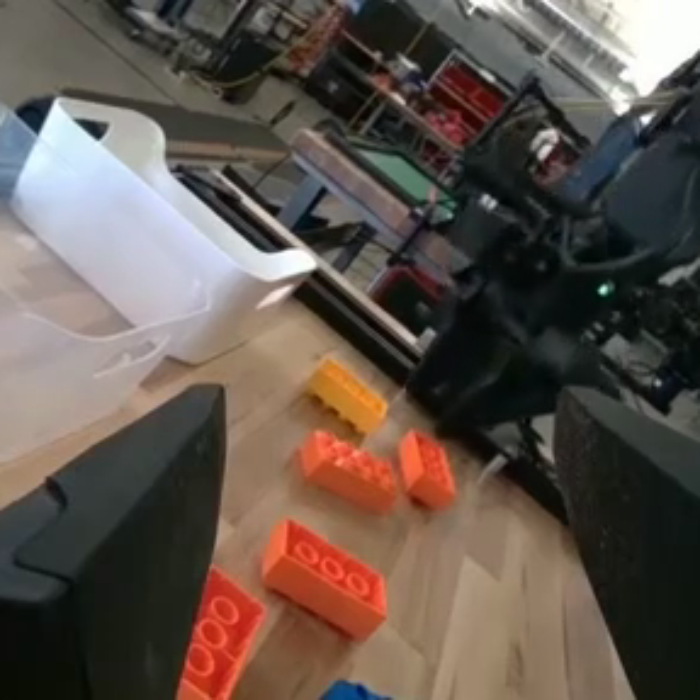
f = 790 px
Operator: Imagine a barrier running down the right edge of the frame. Which would be nearer to it sideways, the orange three-stud block at <314, 572> or the orange-yellow block at <421, 455>?
Robot: The orange-yellow block.
Operator: Suppose the orange three-stud block at <314, 572> is rotated so it points at the orange-yellow block at <421, 455>. Does it then point right or left in the camera's view?
Robot: Right.
Operator: Assuming identical actual sizes, which would cover fewer pixels: the orange-yellow block at <421, 455> or the orange three-stud block at <314, 572>?
Robot: The orange-yellow block.
Operator: Ranked by vertical place in the image, with rank 1 nearest the top edge, which of the orange-yellow block at <421, 455> or the orange three-stud block at <314, 572> has the lower-numbered rank?
Robot: The orange-yellow block.
